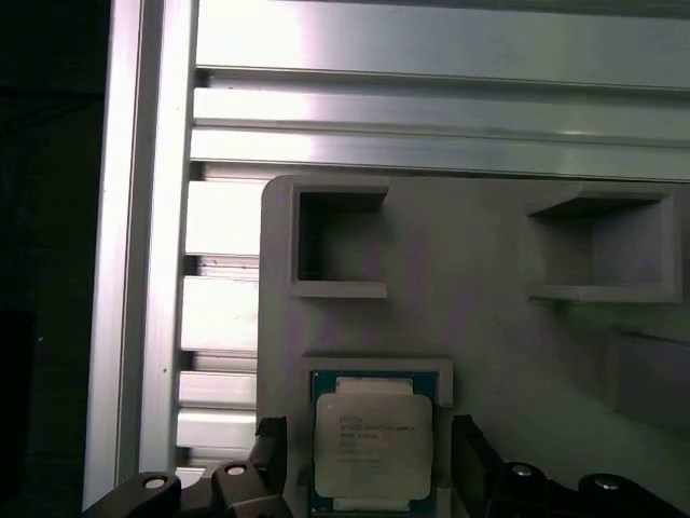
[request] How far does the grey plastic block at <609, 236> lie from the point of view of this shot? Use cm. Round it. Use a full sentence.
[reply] Along the camera's viewing axis, the grey plastic block at <609, 236> is 16 centimetres out.
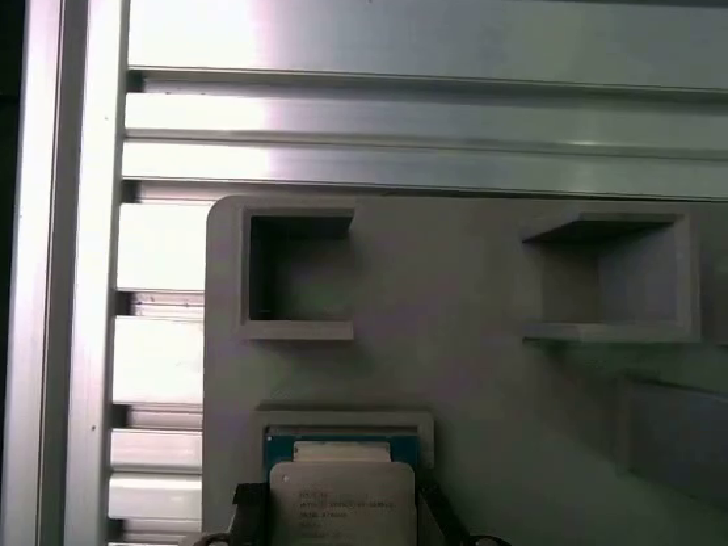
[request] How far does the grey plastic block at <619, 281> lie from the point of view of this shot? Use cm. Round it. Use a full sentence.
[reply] Along the camera's viewing axis, the grey plastic block at <619, 281> is 17 centimetres out.
